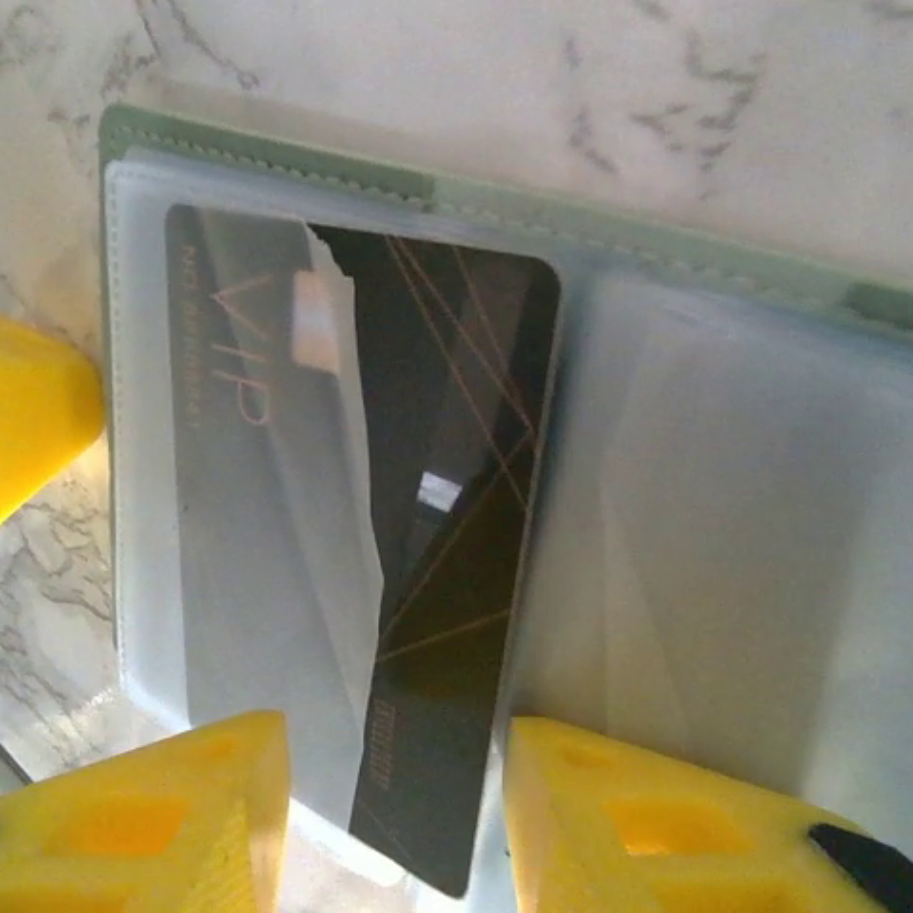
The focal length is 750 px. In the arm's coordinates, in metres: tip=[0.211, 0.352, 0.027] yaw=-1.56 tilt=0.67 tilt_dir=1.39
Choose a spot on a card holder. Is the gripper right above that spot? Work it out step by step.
Card holder: at (356, 168)
Where the gripper would land: (432, 722)
Error right in the image ≈ -0.018 m
Error up in the image ≈ 0.069 m
Image right, in the arm's axes = (cos(yaw), sin(yaw)) = (cos(-1.56), sin(-1.56)) = (0.011, -1.000)
Image up, in the arm's axes = (-sin(yaw), cos(yaw)) = (1.000, 0.011)
Move = error right · image right + error up · image up = -0.018 · (0.011, -1.000) + 0.069 · (1.000, 0.011) = (0.069, 0.019) m
Goal = tip + move = (0.211, 0.352) + (0.069, 0.019) = (0.280, 0.371) m
Length of the move = √(0.069² + 0.019²) = 0.072 m
Lined up (within 0.02 m)? 0.072 ≥ 0.02, so no
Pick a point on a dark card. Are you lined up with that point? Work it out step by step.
Dark card: at (442, 476)
Where the gripper would land: (432, 722)
Error right in the image ≈ -0.001 m
Error up in the image ≈ 0.034 m
Image right, in the arm's axes = (cos(yaw), sin(yaw)) = (cos(-1.56), sin(-1.56)) = (0.011, -1.000)
Image up, in the arm's axes = (-sin(yaw), cos(yaw)) = (1.000, 0.011)
Move = error right · image right + error up · image up = -0.001 · (0.011, -1.000) + 0.034 · (1.000, 0.011) = (0.034, 0.001) m
Goal = tip + move = (0.211, 0.352) + (0.034, 0.001) = (0.245, 0.353) m
Length of the move = √(0.034² + 0.001²) = 0.034 m
Lined up (within 0.02 m)? 0.034 ≥ 0.02, so no
